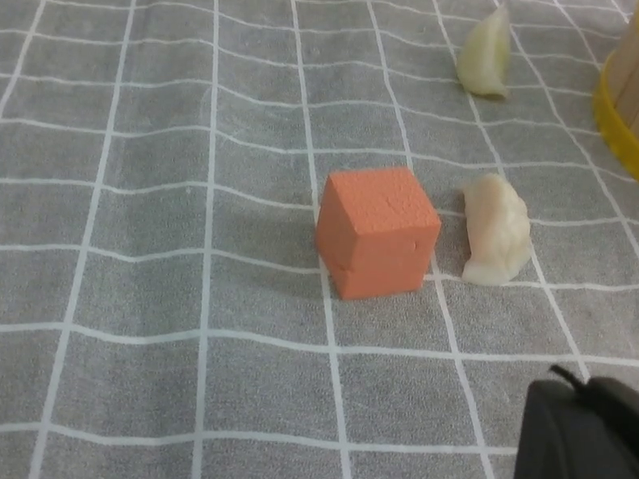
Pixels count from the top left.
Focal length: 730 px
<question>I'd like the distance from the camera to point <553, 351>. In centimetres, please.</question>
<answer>Point <553, 351> is at a depth of 29.0 cm.</answer>
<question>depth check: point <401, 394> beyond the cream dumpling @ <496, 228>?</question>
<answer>No</answer>
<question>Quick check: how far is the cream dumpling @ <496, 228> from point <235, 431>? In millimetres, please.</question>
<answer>The distance separating the cream dumpling @ <496, 228> and point <235, 431> is roughly 148 mm.</answer>
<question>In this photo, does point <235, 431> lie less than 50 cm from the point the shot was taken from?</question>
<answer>Yes</answer>
